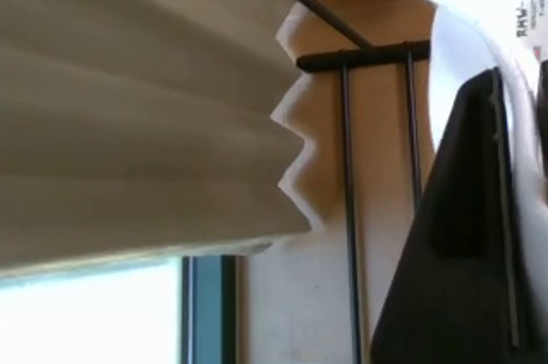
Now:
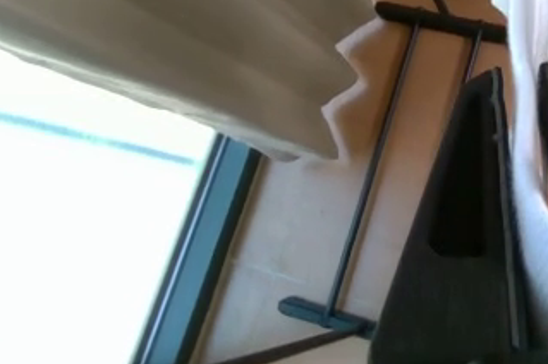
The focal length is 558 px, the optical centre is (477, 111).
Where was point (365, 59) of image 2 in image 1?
[304, 118]
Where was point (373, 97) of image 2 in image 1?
[326, 152]
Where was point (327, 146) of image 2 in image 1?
[297, 222]
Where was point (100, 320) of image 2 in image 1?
out of view
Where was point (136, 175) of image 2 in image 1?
[112, 323]
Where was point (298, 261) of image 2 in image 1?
[310, 346]
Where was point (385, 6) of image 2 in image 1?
[306, 59]
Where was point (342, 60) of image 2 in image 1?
[283, 130]
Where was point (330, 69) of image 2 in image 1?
[275, 146]
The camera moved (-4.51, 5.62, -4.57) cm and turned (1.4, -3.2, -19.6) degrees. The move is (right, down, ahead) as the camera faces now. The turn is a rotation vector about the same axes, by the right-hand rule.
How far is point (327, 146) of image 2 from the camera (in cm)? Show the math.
Same point in image 1: (297, 222)
Lens distortion: small
With the camera's turn undone = (297, 222) rotated by (-1.4, 3.2, 19.6) degrees = (301, 173)
Parallax in y = 173 - 146 = 27 px
Pixels from centre = 173 - 111 = 62 px
Depth = (focal length · move down - pixels from centre · move ahead) / parallax = (558 · 5.62 - 62 · (-4.57)) / 27 = (3135.96 - (-283.34)) / 27 = 3419.3 / 27 = 126.6 cm
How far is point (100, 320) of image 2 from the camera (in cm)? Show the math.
Same point in image 1: out of view, so can't triangulate
Depth ≈ 115.0 cm
